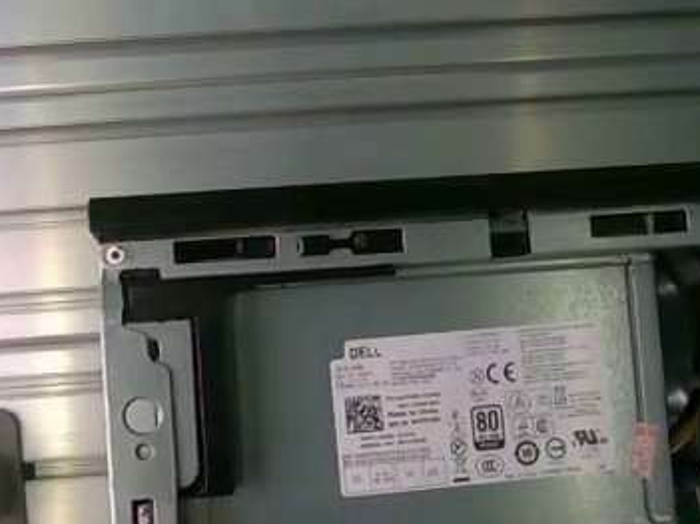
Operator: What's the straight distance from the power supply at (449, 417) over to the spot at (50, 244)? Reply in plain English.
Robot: Between the power supply at (449, 417) and the spot at (50, 244), the distance is 22.6 cm.
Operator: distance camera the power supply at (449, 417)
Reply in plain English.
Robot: The range from the camera to the power supply at (449, 417) is 22.0 cm.
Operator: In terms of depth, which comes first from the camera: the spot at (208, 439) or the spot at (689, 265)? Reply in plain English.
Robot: Comparing the spot at (208, 439) and the spot at (689, 265), the smaller distance from the camera belongs to the spot at (208, 439).
